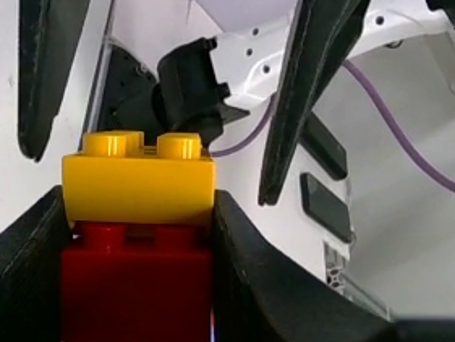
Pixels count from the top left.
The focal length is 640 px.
To find the red brick @ <136, 290> in a copy of this photo rotated 180 degrees, should you look on the right or left?
right

Suppose the planner mirrors the frame horizontally. Which side, right or left, holds the red brick @ <136, 290>?
right

Scanning this photo from bottom to top, which of the yellow brick @ <138, 187> or the red brick @ <136, 290> do you reach last?
the yellow brick

